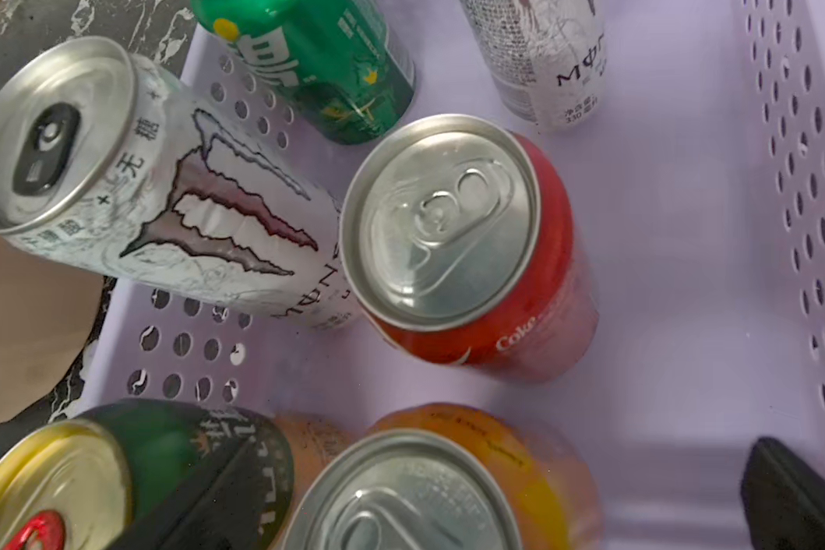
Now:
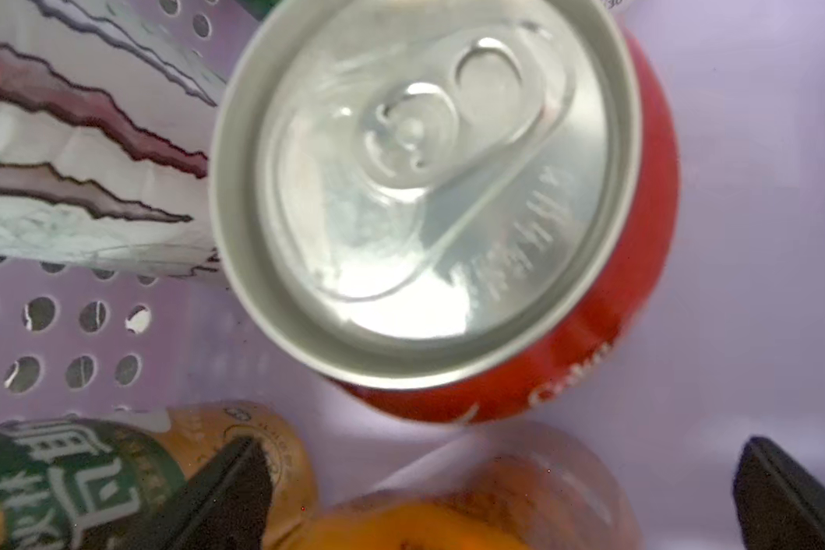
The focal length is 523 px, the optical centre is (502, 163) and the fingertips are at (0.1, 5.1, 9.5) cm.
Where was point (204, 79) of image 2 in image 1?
[303, 183]
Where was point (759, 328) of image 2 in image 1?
[678, 345]
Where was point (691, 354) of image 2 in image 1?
[631, 366]
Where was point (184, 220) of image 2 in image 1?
[290, 274]
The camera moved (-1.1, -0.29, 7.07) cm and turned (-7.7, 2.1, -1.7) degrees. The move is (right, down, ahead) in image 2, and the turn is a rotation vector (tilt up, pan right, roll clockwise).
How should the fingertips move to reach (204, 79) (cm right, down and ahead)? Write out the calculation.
Match in image 1: (303, 183)
Lens distortion: small
Without the rotation = (303, 183) rotated by (7.7, -2.1, 1.7) degrees = (280, 106)
Shift in x = 280 − 204 = 76 px
Pixels from centre = 280 − 502 = -222 px
Depth = (focal length × move right − pixels from centre × move ahead) / shift = (523 × (-1.1) − (-222) × 7.07) / 76 = (-575.3 − (-1569.54)) / 76 = 994.24 / 76 = 13.1 cm
Right of the camera = (x − centre x) × depth / focal length = (204 − 502) × 13.1 / 523 = -7.5 cm
Down from the camera = (y − centre y) × depth / focal length = (79 − 163) × 13.1 / 523 = -2.1 cm
Offset = (right, down, depth) − fingertips = (-7.5, -2.1, 13.1) − (0.1, 5.1, 9.5) = (-7.6, -7.2, 3.6) cm
Would the fingertips close on that exact spot? no
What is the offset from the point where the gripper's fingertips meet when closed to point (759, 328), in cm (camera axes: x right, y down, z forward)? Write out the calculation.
Match in image 1: (678, 345)
Lens distortion: small
Without the rotation = (678, 345) rotated by (7.7, -2.1, 1.7) degrees = (647, 272)
Shift in x = 647 − 759 = -112 px
Pixels from centre = 647 − 502 = 145 px
Depth = (focal length × move right − pixels from centre × move ahead) / shift = (523 × (-1.1) − 145 × 7.07) / (-112) = (-575.3 − 1025.15) / (-112) = -1600.45 / (-112) = 14.3 cm
Right of the camera ≈ 7.1 cm
Down from the camera ≈ 4.2 cm
Offset = (right, down, depth) − fingertips = (7.1, 4.2, 14.3) − (0.1, 5.1, 9.5) = (7.0, -0.9, 4.8) cm
Would the fingertips close on that exact spot? no
